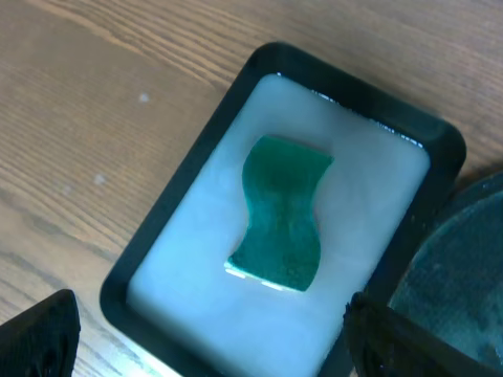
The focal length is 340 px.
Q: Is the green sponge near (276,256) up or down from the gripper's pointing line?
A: Down.
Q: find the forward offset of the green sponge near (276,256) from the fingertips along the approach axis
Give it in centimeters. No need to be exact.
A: 14 cm.
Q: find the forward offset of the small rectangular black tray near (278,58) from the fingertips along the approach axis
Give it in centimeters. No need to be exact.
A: 25 cm.
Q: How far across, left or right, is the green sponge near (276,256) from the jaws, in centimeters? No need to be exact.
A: Right 5 cm.
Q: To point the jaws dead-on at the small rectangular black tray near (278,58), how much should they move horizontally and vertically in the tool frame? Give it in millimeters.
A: Right 57 mm, up 44 mm.
